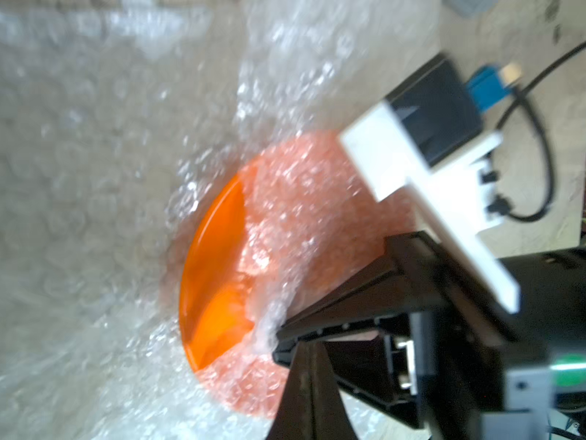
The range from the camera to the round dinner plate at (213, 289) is 119 millimetres.
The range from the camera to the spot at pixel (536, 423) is 68 millimetres.
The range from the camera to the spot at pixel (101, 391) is 116 millimetres.
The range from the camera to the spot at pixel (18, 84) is 90 millimetres.
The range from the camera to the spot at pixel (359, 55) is 145 millimetres.
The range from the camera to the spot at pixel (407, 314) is 94 millimetres.
